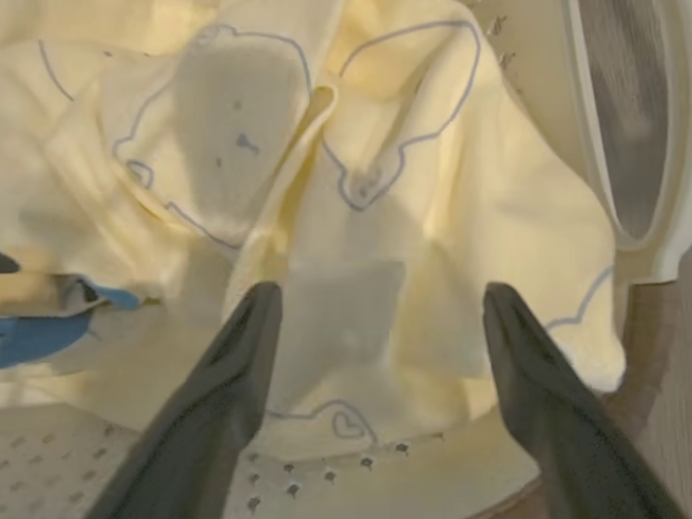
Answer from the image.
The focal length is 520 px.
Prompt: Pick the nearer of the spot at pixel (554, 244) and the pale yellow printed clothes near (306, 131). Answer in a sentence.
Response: It looks like the spot at pixel (554, 244) is nearer.

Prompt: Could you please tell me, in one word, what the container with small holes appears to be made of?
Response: Plastic

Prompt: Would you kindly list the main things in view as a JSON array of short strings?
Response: ["pale yellow printed cloth", "blue and tan fabric", "perforated basket", "two dark gripper fingers", "brown wood-like surface"]

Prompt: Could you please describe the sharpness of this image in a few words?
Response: Somewhat soft and slightly blurry

